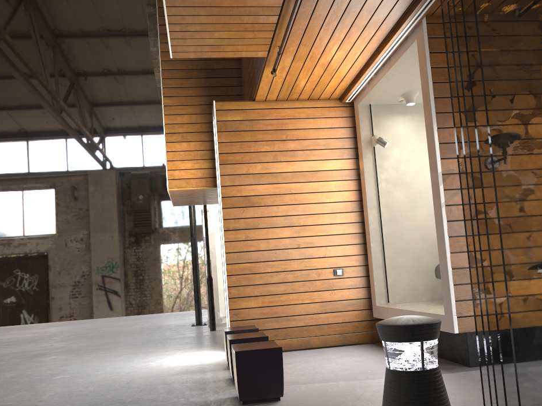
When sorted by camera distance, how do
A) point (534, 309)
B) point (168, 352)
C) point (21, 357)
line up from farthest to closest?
point (21, 357) → point (168, 352) → point (534, 309)

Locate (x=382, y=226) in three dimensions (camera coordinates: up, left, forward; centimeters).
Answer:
(-29, -135, 617)

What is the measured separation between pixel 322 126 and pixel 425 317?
181 inches

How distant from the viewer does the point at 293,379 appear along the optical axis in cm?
438

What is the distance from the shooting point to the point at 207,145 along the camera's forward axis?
24.3ft

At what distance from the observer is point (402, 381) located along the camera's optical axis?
2.01 metres

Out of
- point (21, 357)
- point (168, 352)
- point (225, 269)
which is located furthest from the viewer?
point (21, 357)

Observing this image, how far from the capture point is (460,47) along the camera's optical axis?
196 centimetres

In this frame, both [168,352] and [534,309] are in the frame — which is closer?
[534,309]

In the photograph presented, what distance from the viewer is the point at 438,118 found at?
175 inches

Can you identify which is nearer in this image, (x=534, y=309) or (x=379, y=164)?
(x=534, y=309)

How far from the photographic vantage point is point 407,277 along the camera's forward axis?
6.12 meters

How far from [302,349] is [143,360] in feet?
6.44

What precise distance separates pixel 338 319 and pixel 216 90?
3.73m

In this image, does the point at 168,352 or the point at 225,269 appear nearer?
the point at 225,269

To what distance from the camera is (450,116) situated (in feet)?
14.6

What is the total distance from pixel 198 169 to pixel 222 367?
3069 mm

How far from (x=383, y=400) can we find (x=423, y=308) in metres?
3.21

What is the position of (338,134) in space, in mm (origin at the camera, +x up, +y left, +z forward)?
(856, -839, 6464)

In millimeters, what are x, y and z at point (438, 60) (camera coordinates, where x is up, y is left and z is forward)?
(1228, -1447, 4515)

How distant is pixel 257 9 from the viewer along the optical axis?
4.25 m

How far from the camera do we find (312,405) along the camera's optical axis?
344cm

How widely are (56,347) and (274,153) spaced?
202 inches
